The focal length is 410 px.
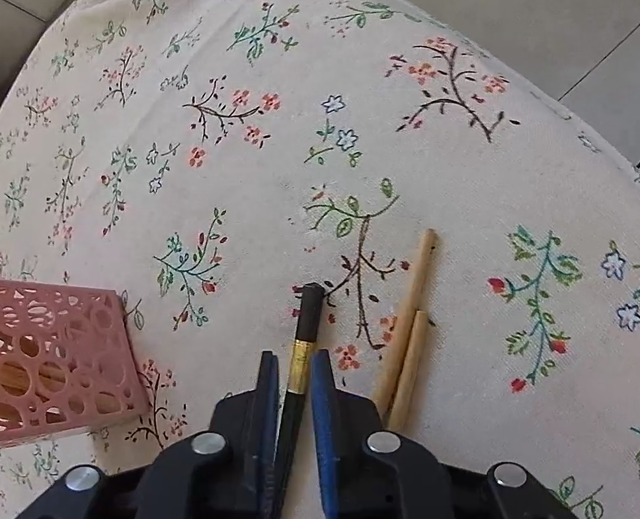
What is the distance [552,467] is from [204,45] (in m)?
0.260

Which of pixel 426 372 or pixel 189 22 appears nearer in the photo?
pixel 426 372

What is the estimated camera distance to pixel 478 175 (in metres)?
0.137

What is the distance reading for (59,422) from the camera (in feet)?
0.439

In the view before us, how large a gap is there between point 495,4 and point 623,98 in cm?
19.4

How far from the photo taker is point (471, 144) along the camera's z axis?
13.9cm

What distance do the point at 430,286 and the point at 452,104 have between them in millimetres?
70

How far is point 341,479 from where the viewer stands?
0.235 feet

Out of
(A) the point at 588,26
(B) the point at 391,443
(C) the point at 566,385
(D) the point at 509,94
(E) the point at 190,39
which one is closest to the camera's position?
(B) the point at 391,443

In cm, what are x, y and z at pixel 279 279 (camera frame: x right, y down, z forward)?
(-1.6, 0.8, 16.3)

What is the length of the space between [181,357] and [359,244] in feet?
0.318

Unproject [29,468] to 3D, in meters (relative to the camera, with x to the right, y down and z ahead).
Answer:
(-0.223, 0.164, 0.226)

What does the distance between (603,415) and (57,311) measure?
0.225 metres

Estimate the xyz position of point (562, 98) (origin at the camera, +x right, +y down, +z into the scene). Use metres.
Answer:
(0.266, -0.174, 0.362)

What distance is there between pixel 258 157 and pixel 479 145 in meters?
0.094

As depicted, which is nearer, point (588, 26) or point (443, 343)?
point (443, 343)

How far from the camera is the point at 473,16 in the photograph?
0.412 m

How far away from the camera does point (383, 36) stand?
159mm

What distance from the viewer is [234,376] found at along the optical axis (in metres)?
0.165

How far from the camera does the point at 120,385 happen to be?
0.567 ft

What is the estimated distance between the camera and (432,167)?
5.69 inches

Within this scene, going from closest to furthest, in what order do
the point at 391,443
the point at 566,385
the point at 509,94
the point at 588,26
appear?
the point at 391,443 → the point at 566,385 → the point at 509,94 → the point at 588,26

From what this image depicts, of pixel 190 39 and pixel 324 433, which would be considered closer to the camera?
pixel 324 433
